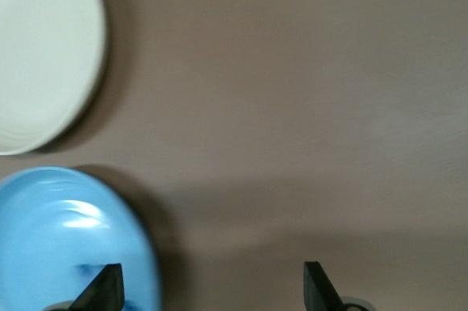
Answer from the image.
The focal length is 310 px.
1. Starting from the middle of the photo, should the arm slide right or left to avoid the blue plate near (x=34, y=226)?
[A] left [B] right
[B]
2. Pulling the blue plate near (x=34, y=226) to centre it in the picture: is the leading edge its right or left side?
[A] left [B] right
[B]
